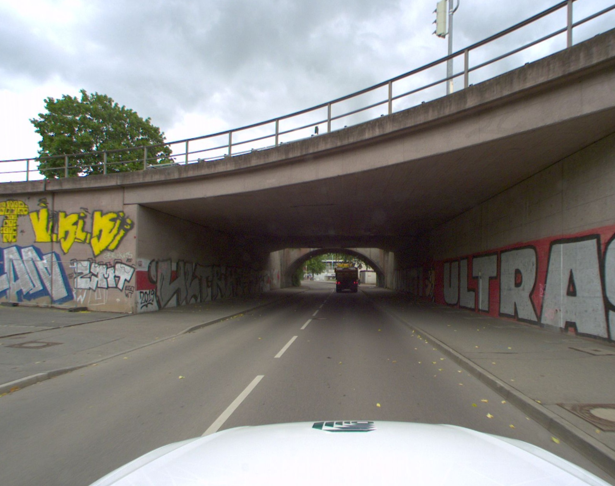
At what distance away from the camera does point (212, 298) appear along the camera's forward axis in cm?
2420

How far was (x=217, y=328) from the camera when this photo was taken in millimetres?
12555

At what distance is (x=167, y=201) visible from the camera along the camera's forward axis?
15456mm

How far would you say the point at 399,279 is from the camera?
38.0 m

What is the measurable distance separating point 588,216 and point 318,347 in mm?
6921

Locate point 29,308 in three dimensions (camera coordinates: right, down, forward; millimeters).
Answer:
(-11412, 2728, 16426)

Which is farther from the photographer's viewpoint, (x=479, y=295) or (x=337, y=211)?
(x=337, y=211)

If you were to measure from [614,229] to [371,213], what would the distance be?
10.9 meters

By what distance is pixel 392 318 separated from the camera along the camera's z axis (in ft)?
48.7

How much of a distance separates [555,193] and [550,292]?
2625mm

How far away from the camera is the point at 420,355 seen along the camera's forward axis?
7.41 metres

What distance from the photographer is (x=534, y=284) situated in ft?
34.4

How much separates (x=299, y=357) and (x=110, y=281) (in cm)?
1173

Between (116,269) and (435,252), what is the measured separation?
56.2 feet

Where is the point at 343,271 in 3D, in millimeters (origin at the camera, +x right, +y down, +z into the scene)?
(4233, 3181, 41611)

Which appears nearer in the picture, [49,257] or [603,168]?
[603,168]

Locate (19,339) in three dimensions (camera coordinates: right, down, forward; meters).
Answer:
(-6.89, 2.32, 9.51)

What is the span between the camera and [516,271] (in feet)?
38.3

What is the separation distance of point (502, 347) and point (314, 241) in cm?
2643

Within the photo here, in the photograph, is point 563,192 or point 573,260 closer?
point 573,260

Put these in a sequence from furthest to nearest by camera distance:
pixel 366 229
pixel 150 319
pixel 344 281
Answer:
pixel 344 281, pixel 366 229, pixel 150 319

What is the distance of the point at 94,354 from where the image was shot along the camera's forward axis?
827 centimetres

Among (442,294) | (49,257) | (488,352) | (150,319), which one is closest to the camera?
(488,352)
